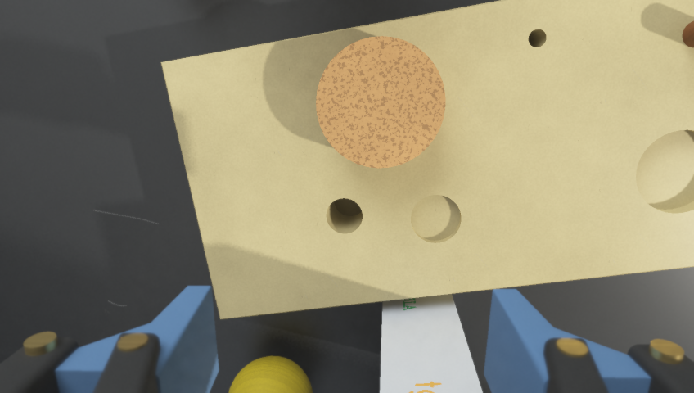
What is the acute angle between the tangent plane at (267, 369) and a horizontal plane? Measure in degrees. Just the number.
77

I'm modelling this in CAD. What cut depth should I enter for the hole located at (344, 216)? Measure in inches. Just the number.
1

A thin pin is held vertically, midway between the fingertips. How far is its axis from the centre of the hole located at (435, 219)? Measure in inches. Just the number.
1

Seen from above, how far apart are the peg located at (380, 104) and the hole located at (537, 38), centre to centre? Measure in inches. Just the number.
2

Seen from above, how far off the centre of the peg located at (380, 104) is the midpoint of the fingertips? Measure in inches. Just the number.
2

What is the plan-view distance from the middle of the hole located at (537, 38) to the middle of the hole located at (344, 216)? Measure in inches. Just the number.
4

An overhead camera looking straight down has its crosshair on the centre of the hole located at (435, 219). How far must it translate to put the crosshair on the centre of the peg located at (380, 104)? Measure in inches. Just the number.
2

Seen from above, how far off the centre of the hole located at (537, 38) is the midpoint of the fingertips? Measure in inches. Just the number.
4

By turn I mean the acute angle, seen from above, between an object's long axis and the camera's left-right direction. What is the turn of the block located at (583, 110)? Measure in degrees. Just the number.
9

